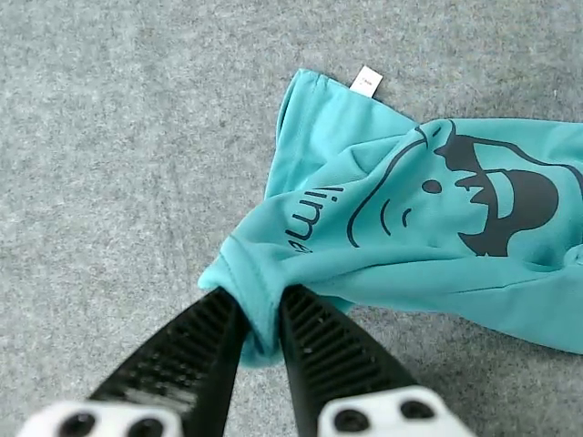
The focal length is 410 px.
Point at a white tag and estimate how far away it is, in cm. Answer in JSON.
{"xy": [368, 80], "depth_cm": 26.1}
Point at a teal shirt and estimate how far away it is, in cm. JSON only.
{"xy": [428, 228], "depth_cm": 22.2}
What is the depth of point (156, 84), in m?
0.282
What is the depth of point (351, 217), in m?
0.212
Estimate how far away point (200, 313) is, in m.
0.110
